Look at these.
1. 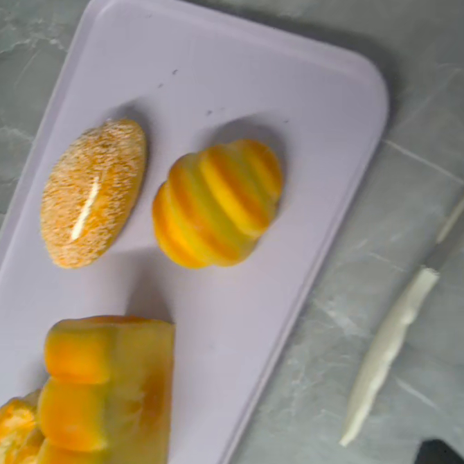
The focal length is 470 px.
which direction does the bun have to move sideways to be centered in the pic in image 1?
right
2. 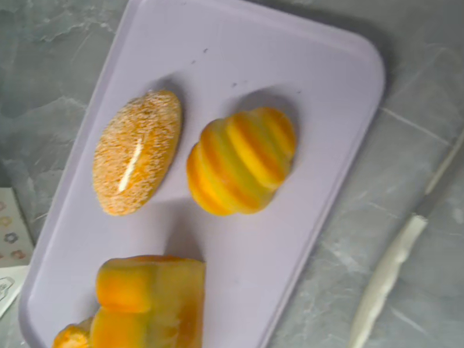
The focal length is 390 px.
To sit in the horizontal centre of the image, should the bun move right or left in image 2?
right
